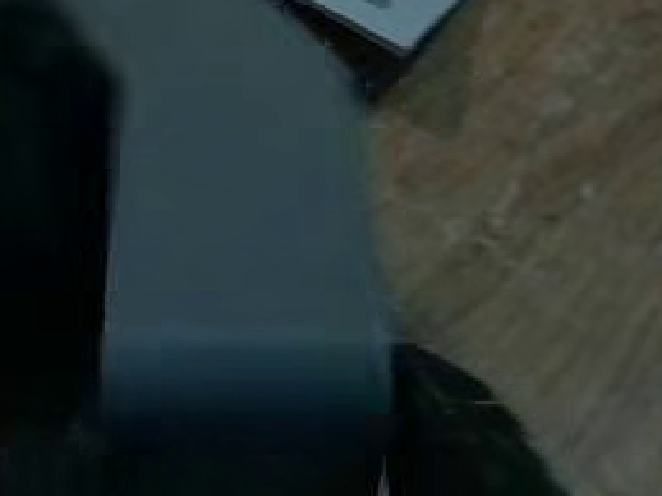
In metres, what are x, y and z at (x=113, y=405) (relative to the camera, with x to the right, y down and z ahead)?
(-0.020, 0.014, 0.093)

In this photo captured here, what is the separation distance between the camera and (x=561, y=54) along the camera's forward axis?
21.8 centimetres

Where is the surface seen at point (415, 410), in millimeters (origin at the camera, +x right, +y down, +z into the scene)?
(7, 15, 96)

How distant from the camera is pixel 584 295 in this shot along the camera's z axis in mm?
178

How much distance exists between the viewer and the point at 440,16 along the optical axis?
0.687ft

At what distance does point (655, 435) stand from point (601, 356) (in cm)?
1.5

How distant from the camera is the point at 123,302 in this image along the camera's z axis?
9.6 cm

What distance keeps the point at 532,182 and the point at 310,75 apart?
3.16 inches

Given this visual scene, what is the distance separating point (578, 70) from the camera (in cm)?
21.6

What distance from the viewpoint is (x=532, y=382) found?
165mm

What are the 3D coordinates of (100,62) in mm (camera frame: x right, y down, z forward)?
(-27, -22, 119)

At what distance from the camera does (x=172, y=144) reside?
11.2 centimetres

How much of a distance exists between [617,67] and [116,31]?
4.91 inches

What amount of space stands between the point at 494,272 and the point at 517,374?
2.0 centimetres

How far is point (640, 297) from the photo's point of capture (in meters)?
0.179

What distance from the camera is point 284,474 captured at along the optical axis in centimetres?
10.1

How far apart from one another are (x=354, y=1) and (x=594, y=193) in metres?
0.056

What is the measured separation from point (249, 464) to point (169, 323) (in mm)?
16
